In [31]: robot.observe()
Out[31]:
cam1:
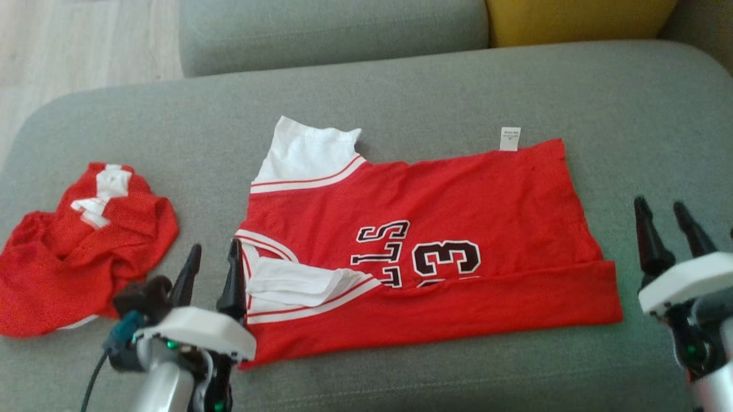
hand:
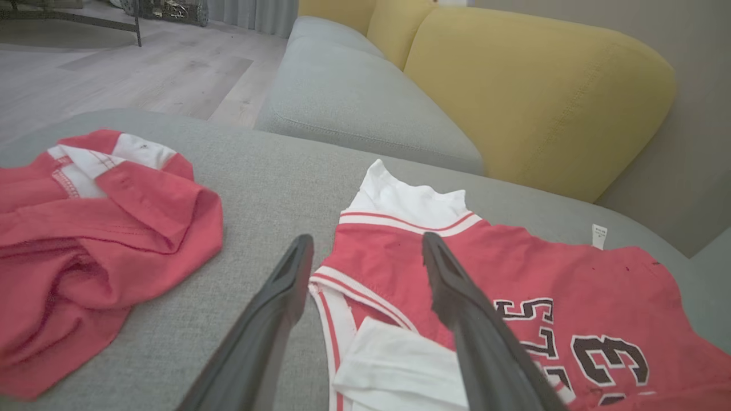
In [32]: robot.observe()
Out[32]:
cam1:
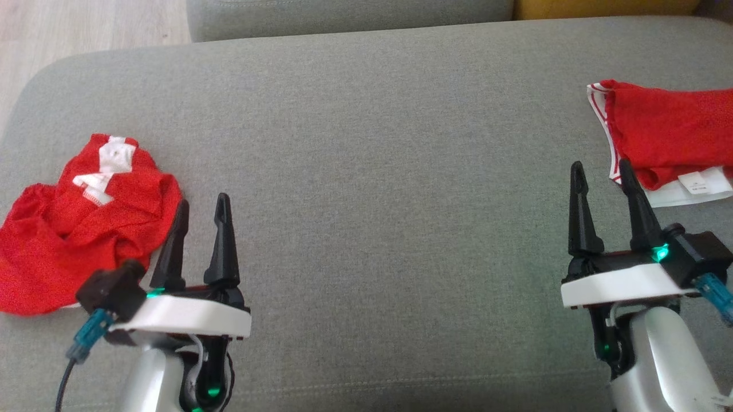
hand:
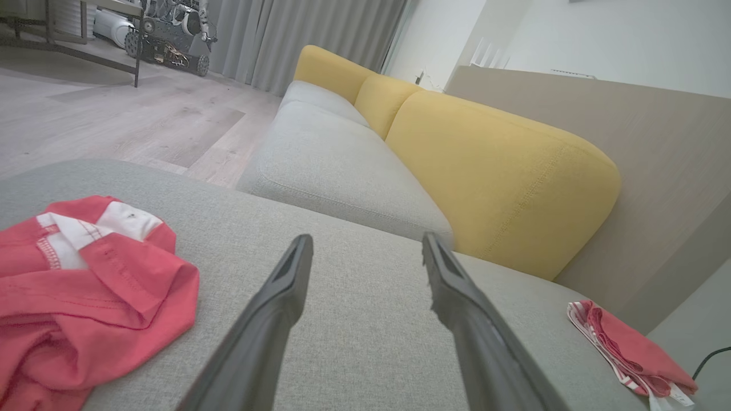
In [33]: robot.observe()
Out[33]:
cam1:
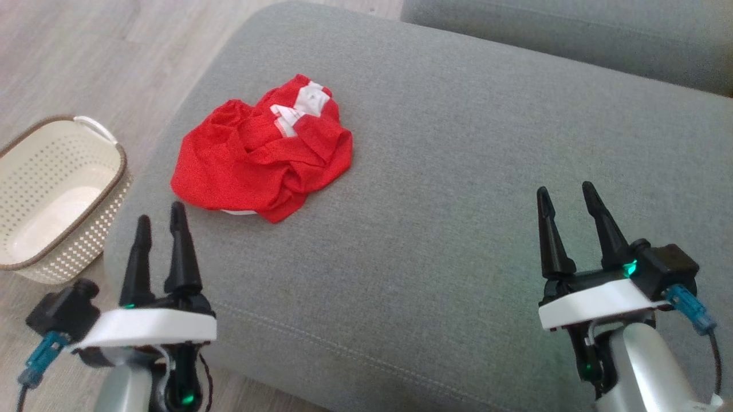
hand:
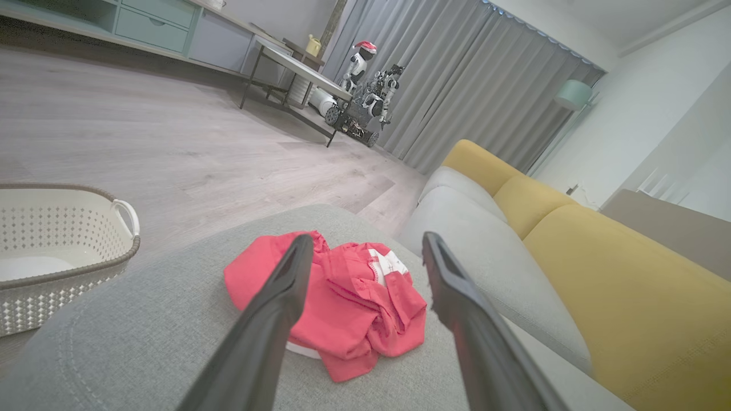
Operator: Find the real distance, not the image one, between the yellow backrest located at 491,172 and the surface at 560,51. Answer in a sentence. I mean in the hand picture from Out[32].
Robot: Taking depth into account, the yellow backrest located at 491,172 and the surface at 560,51 are 111.1 centimetres apart.
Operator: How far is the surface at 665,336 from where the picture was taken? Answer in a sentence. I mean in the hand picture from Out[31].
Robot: The surface at 665,336 has a depth from the camera of 25.8 centimetres.
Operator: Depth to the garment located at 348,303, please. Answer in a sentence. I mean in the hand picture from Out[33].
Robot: In camera coordinates, the garment located at 348,303 has a depth of 27.8 centimetres.
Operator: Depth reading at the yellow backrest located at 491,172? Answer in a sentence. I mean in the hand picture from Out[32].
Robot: The distance between the camera and the yellow backrest located at 491,172 comes out to 76.5 centimetres.
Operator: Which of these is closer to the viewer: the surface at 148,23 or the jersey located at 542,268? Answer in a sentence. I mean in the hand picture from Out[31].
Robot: Of the surface at 148,23 and the jersey located at 542,268, the shallower in depth is the jersey located at 542,268.
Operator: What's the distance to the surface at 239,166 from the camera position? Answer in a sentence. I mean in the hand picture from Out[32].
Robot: Measured from the camera, the surface at 239,166 is 133.0 centimetres away.
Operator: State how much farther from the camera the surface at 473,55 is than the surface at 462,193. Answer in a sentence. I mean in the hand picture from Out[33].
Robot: Compared with the surface at 462,193, the surface at 473,55 is farther from the lens by 163.9 centimetres.
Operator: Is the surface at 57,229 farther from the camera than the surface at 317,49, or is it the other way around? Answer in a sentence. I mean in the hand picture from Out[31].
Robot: Of the surface at 57,229 and the surface at 317,49, the camera is farther from the surface at 317,49.
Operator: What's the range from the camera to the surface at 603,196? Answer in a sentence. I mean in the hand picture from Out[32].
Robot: From where the picture was taken, the surface at 603,196 is about 68.4 centimetres away.
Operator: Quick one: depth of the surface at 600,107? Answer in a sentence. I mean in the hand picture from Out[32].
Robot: The surface at 600,107 appears at a camera distance of 85.2 centimetres.
